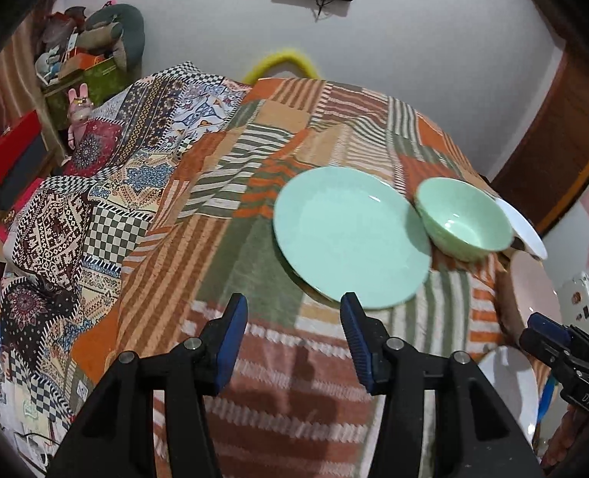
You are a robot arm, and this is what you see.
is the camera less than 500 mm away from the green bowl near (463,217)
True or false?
true
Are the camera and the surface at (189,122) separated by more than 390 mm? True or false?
true
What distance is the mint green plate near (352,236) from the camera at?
252 mm
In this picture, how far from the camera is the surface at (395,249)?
251 mm
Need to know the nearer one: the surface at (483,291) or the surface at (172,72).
the surface at (483,291)
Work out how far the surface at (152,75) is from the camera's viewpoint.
505 mm
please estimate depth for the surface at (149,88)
508 mm
